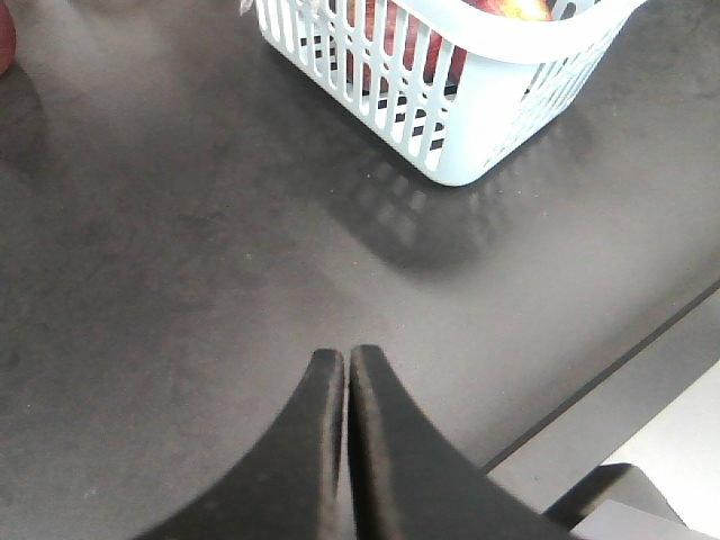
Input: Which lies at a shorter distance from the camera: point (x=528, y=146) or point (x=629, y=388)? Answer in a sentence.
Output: Point (x=629, y=388) is closer to the camera.
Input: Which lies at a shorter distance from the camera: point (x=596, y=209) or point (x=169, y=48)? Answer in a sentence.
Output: Point (x=596, y=209) is closer to the camera.
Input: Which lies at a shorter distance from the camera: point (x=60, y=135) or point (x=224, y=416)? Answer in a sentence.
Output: Point (x=224, y=416) is closer to the camera.
